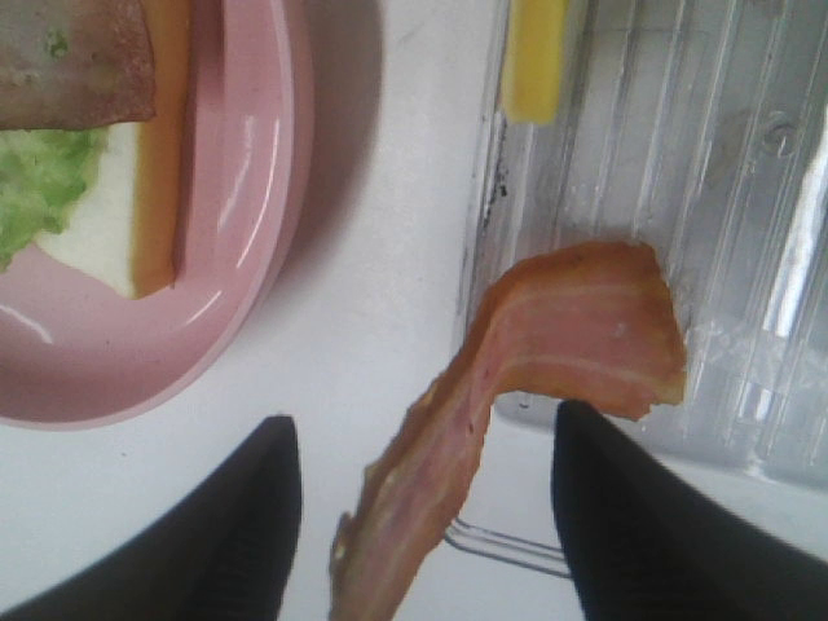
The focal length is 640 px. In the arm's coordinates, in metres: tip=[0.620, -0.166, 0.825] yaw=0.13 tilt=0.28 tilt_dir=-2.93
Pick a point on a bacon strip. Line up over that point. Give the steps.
Bacon strip: pixel (569, 349)
Going straight down, the gripper lands at: (415, 455)
Error right in the image ≈ 0.026 m
Error up in the image ≈ -0.005 m, ignoring height (the point only appears above the landing spot because of the viewpoint)
Image right, in the arm's axes = (cos(yaw), sin(yaw)) = (cos(0.13), sin(0.13)) = (0.992, 0.130)
Image up, in the arm's axes = (-sin(yaw), cos(yaw)) = (-0.130, 0.992)
Move = error right · image right + error up · image up = 0.026 · (0.992, 0.130) + (-0.005) · (-0.130, 0.992) = (0.026, -0.002) m
Goal = tip + move = (0.620, -0.166) + (0.026, -0.002) = (0.646, -0.168) m
Distance to move = √(0.026² + (-0.002)²) = 0.026 m
Lined up before the move (within 0.02 m)? 0.026 ≥ 0.02, so no
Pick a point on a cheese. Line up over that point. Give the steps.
Cheese: pixel (534, 57)
Going straight down, the gripper lands at: (415, 455)
Error right in the image ≈ 0.015 m
Error up in the image ≈ 0.071 m
Image right, in the arm's axes = (cos(yaw), sin(yaw)) = (cos(0.13), sin(0.13)) = (0.992, 0.130)
Image up, in the arm's axes = (-sin(yaw), cos(yaw)) = (-0.130, 0.992)
Move = error right · image right + error up · image up = 0.015 · (0.992, 0.130) + 0.071 · (-0.130, 0.992) = (0.006, 0.072) m
Goal = tip + move = (0.620, -0.166) + (0.006, 0.072) = (0.626, -0.094) m
Distance to move = √(0.006² + 0.072²) = 0.072 m
Lined up before the move (within 0.02 m)? 0.072 ≥ 0.02, so no
